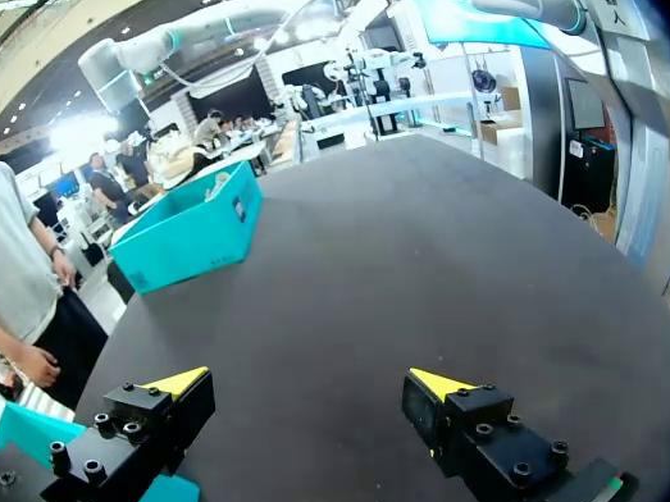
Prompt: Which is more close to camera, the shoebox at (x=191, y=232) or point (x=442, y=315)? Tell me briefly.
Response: Point (x=442, y=315), it seems.

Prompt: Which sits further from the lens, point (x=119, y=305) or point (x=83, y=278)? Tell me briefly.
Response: Point (x=83, y=278) is the more distant one.

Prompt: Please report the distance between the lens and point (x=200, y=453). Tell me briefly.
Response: I'd say 7.8 inches.

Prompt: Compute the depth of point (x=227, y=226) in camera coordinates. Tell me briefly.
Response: The depth is 18.8 inches.

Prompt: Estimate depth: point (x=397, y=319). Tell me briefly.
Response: The camera is 12.0 inches from point (x=397, y=319).

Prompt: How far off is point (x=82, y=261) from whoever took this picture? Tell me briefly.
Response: About 140.1 inches from the camera.

